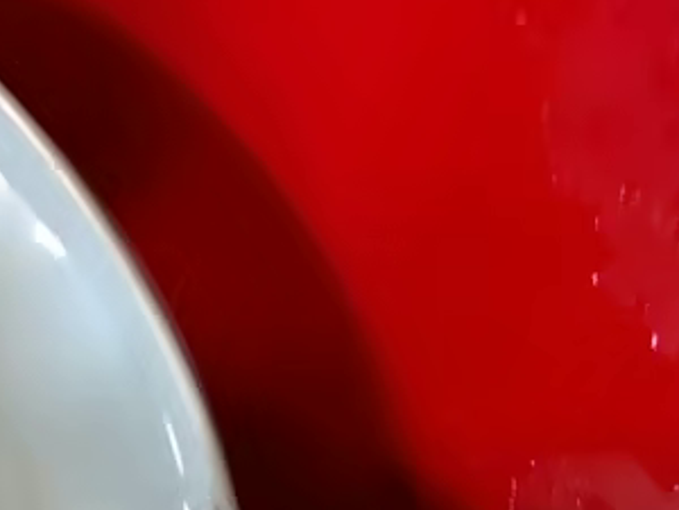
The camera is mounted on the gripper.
How far does the camera sit from point column 80, row 338? -> 3.9 inches
How far does the camera sit from point column 616, row 221? -> 3.5 inches
How far does the camera sit from point column 143, row 429? -> 3.9 inches
How far does the camera sit from point column 573, row 98? -> 3.4 inches
How far does the camera sit from point column 173, row 155? -> 3.8 inches
How far does the camera sit from point column 89, row 273? -> 3.8 inches
